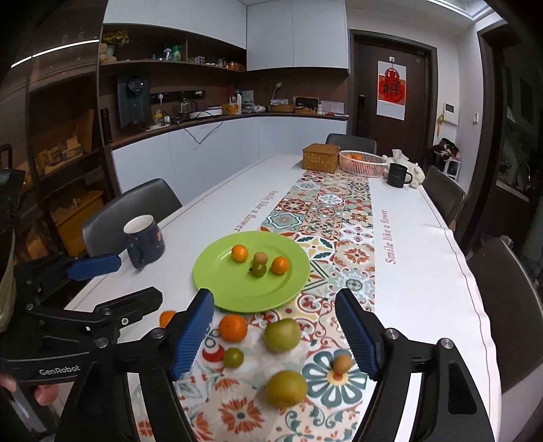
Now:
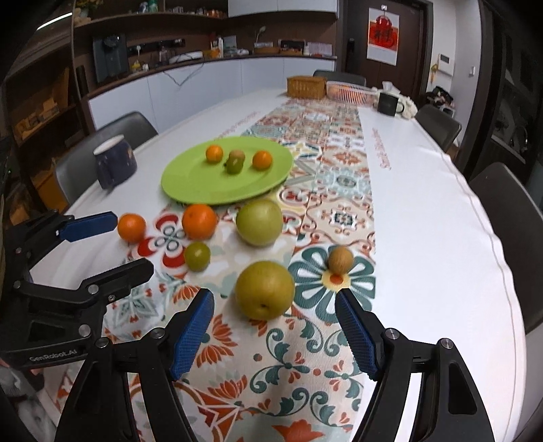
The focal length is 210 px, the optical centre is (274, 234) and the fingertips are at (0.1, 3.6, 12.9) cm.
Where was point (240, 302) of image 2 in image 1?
[269, 398]
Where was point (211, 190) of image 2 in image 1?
[240, 294]
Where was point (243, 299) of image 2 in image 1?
[273, 398]
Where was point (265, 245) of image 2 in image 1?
[286, 351]
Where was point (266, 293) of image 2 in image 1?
[289, 395]
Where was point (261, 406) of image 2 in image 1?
out of view
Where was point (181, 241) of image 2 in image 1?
[217, 340]
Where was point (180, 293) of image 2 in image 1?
[220, 383]
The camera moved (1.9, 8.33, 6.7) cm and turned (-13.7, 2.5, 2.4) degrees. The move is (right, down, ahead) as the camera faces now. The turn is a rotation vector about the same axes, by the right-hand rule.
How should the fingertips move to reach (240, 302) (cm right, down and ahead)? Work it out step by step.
Match in image 1: (269, 398)
Lens distortion: too large to triangulate
Depth by eye ≈ 15.5 cm
Right of the camera ≈ -2.7 cm
Down from the camera ≈ 5.3 cm
From the fingertips = (right, down, depth) - fingertips = (-2.7, 5.3, 15.5) - (0.1, 3.6, 12.9) = (-2.8, 1.7, 2.6) cm
Between the fingers? no
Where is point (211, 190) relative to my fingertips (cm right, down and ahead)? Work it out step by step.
Match in image 1: (240, 294)
Lens distortion: too large to triangulate
Depth by eye ≈ 29.4 cm
Right of the camera ≈ -9.3 cm
Down from the camera ≈ -6.5 cm
From the fingertips = (right, down, depth) - fingertips = (-9.3, -6.5, 29.4) - (0.1, 3.6, 12.9) = (-9.4, -10.1, 16.5) cm
Between the fingers? no
